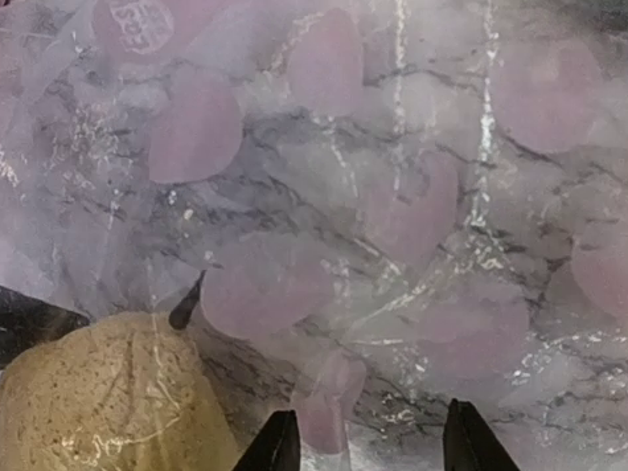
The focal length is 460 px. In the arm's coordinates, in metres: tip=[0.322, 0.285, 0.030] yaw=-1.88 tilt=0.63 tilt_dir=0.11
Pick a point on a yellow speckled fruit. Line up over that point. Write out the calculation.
Yellow speckled fruit: pixel (87, 462)
Spot straight below the gripper: (391, 398)
Gap right in the image ~ -0.053 m
Gap up in the image ~ -0.006 m
Image right, in the arm's axes = (cos(yaw), sin(yaw)) = (cos(-1.88), sin(-1.88)) = (-0.304, -0.953)
Image up, in the arm's axes = (-sin(yaw), cos(yaw)) = (0.953, -0.304)
Move = gap right * image right + gap up * image up = -0.053 * (-0.304, -0.953) + (-0.006) * (0.953, -0.304) = (0.010, 0.052) m
Target = tip + move = (0.322, 0.285) + (0.010, 0.052) = (0.332, 0.337) m
Length of the move = sqrt(0.010**2 + 0.052**2) = 0.053 m
Lined up before the move (within 0.02 m)? 0.053 >= 0.02, so no
